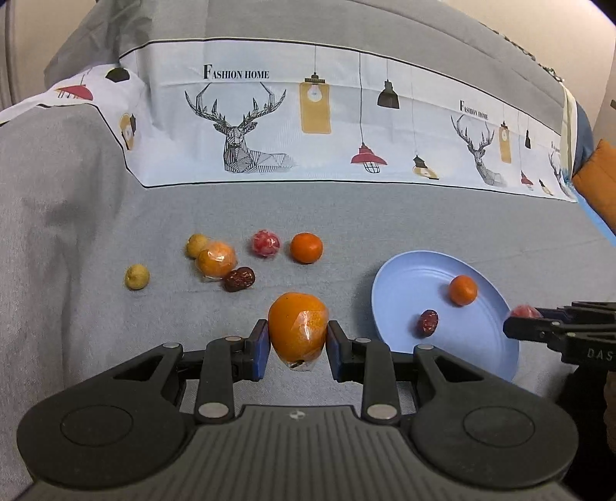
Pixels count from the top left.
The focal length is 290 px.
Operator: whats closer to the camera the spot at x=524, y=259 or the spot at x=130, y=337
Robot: spot at x=130, y=337
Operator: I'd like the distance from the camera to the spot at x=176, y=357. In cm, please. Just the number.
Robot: 8.5
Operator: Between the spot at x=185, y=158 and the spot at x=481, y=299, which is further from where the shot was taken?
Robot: spot at x=185, y=158
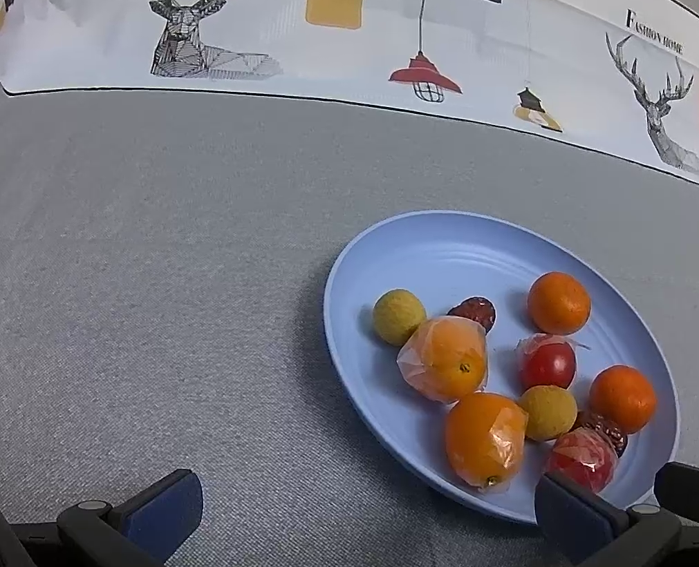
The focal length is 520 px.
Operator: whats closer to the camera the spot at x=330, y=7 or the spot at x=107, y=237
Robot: spot at x=107, y=237
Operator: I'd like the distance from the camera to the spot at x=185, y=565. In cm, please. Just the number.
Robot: 15.3
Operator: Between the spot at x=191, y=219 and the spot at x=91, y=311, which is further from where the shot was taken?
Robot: spot at x=191, y=219
